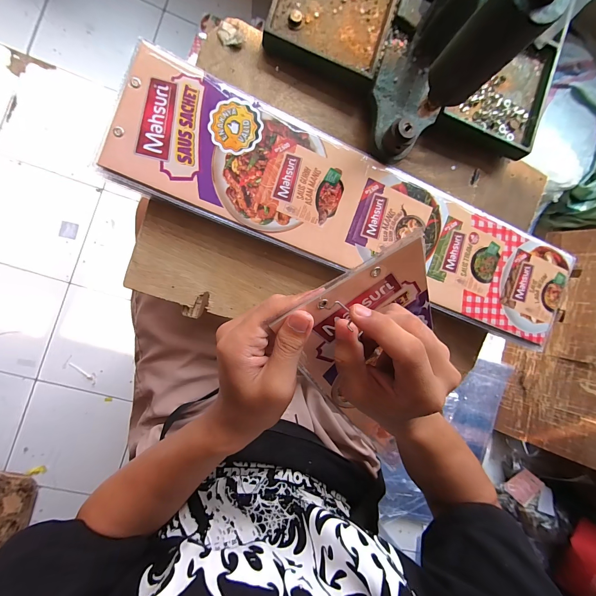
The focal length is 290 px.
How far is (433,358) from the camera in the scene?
19.0 centimetres

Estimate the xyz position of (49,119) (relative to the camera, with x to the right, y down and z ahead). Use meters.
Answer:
(-0.814, -0.584, 0.958)

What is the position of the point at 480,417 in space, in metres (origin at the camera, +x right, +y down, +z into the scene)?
(0.747, 0.489, 1.198)

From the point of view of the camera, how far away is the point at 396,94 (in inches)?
13.22

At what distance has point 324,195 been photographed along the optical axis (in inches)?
13.04

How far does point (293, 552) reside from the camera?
265mm

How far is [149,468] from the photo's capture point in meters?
0.275

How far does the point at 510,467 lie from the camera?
121.5 centimetres

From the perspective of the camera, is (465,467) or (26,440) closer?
(465,467)

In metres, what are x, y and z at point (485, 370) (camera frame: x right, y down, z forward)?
(0.754, 0.293, 1.177)

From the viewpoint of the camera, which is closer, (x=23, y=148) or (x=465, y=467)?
(x=465, y=467)

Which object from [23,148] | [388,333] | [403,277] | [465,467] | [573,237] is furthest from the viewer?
[573,237]

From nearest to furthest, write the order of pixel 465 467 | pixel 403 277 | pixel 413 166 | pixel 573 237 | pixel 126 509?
pixel 403 277, pixel 126 509, pixel 465 467, pixel 413 166, pixel 573 237

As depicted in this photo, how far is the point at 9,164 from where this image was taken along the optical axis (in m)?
0.937

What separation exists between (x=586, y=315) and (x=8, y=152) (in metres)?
2.033

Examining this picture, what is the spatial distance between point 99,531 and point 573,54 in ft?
5.149

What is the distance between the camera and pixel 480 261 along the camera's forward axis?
1.230 feet

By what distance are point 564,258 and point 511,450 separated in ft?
3.853

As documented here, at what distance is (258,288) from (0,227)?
3.603 feet

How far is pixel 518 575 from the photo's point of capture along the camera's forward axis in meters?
0.255

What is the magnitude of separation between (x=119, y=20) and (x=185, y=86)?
45.45 inches

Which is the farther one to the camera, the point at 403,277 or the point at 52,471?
the point at 52,471

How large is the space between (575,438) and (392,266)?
1.333m
